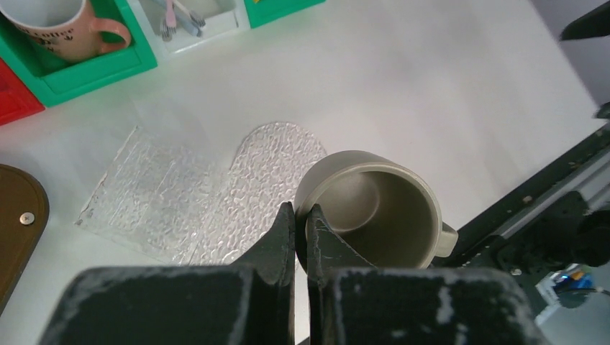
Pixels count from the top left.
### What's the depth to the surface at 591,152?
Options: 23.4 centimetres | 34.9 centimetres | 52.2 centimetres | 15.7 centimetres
52.2 centimetres

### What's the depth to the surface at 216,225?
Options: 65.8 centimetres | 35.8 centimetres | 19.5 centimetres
35.8 centimetres

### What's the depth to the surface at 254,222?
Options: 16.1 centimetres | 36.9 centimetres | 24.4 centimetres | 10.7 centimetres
36.9 centimetres

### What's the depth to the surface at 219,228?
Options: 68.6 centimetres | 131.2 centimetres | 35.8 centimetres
35.8 centimetres

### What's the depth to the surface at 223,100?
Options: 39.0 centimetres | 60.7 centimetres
39.0 centimetres

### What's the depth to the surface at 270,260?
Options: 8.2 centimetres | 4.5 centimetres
8.2 centimetres

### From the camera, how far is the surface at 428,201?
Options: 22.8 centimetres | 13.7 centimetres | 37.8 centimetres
13.7 centimetres

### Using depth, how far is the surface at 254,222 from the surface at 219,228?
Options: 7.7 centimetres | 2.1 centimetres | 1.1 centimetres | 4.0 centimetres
4.0 centimetres

